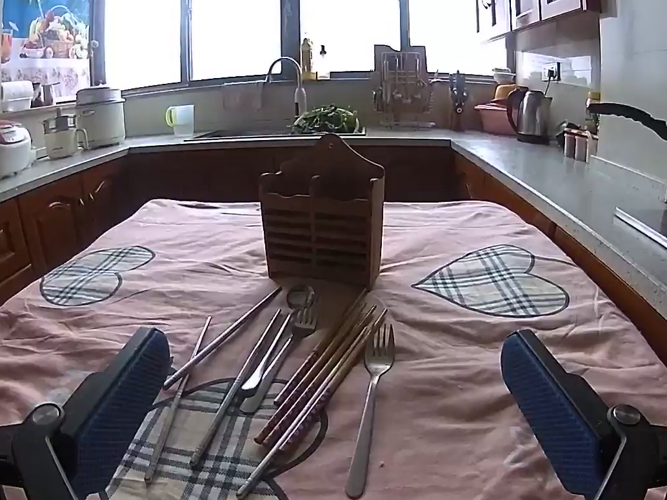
Query: Suppose the rice cooker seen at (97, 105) and a cup placed at the exact middle of the image trade positions. Which way does the rice cooker travel, right or left?
Result: Right.
Query: If the faucet and the rice cooker swapped places, on which side of the faucet would the rice cooker then be in the image, right or left?
Result: Right.
